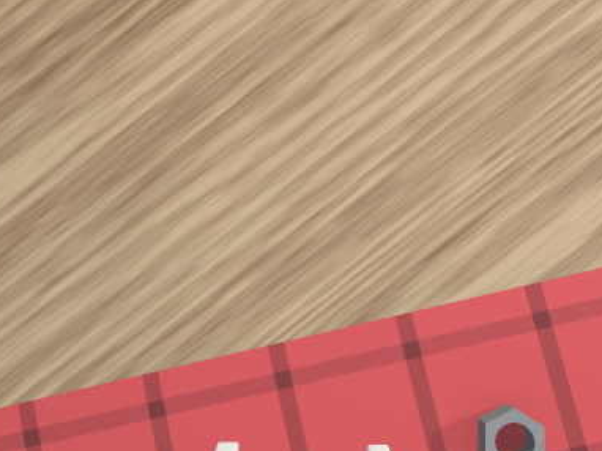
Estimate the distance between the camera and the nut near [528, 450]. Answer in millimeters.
204 mm
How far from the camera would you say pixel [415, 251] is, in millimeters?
222 mm
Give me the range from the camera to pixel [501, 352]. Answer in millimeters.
214 mm
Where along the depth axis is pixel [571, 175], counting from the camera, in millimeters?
221 mm
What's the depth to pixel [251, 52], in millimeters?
235 mm
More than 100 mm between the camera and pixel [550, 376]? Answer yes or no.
yes
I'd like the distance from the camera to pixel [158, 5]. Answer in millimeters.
240 mm
